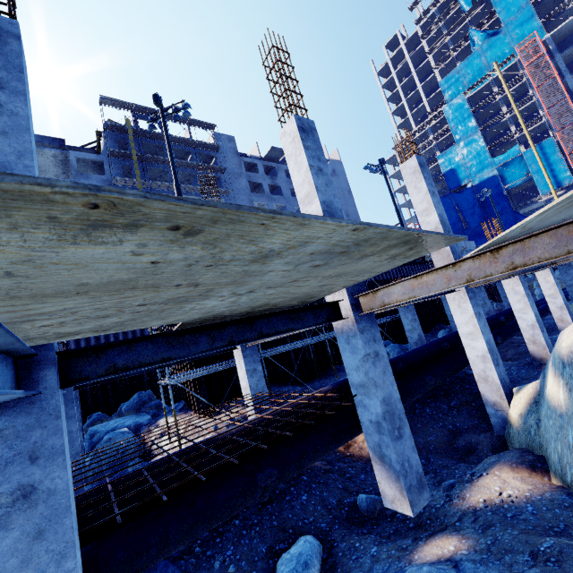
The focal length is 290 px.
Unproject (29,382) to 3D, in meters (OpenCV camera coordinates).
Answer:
(-2.42, 0.90, 2.69)

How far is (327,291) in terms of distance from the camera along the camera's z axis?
3.78 metres

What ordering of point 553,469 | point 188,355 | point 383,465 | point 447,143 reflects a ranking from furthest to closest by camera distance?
point 447,143 → point 553,469 → point 383,465 → point 188,355

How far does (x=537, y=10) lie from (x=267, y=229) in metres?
79.2

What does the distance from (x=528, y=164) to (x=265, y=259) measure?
210ft

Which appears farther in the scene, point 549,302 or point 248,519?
point 549,302

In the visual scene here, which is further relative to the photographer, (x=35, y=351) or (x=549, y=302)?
(x=549, y=302)

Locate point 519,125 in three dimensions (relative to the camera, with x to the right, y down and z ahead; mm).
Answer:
(42484, -29274, 52188)

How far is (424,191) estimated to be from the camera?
9.07 meters

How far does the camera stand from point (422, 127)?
6131 centimetres

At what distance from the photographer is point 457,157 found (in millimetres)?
55531

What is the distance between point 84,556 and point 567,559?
6417 mm

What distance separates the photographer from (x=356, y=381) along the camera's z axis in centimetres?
553

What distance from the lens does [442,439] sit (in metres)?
9.02

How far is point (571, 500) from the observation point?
4762mm

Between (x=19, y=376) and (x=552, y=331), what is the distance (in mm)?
28497

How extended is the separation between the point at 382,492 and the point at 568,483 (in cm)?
327

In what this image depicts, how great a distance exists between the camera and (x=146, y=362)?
3523 mm

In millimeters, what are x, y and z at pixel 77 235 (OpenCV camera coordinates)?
(-646, -156, 886)

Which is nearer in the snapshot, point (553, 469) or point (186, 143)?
point (553, 469)

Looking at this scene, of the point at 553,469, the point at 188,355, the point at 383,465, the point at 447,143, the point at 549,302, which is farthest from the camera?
the point at 447,143

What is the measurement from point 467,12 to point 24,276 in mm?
83700

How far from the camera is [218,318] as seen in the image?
13.6ft
